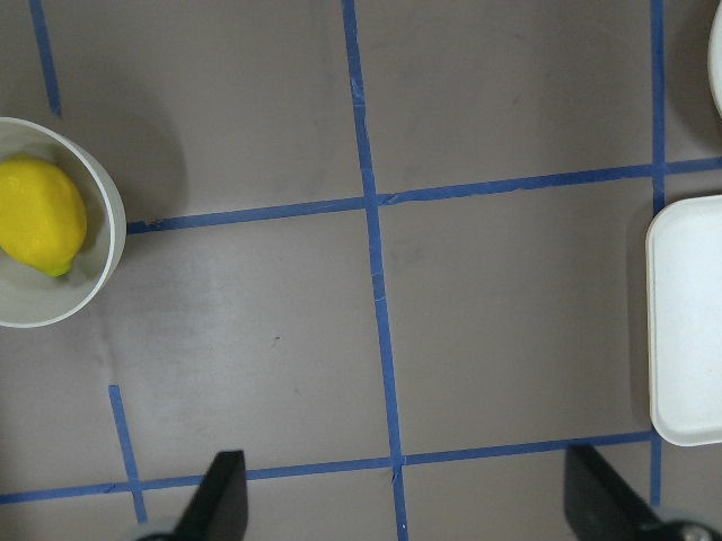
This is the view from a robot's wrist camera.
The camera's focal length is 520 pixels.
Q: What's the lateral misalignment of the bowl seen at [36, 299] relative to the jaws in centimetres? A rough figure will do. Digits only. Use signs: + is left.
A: 27
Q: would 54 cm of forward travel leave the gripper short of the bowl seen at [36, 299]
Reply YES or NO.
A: NO
